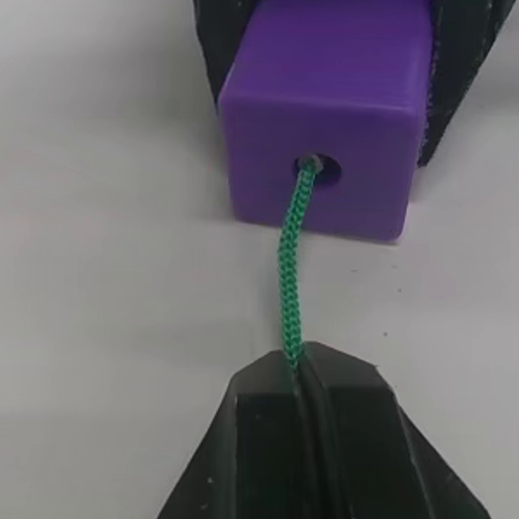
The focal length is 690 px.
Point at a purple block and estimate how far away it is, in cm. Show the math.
Pixel: (333, 63)
Endpoints: (219, 96), (424, 117)
Apparent size = sqrt((424 - 219)^2 + (117 - 96)^2) = 206 px
True size ≈ 2.8 cm
Depth = focal length * true size / apparent size = 690 * 2.8 / 206 = 9.4 cm
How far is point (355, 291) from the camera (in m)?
0.109
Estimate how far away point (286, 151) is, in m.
0.101
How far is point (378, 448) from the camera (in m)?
0.071
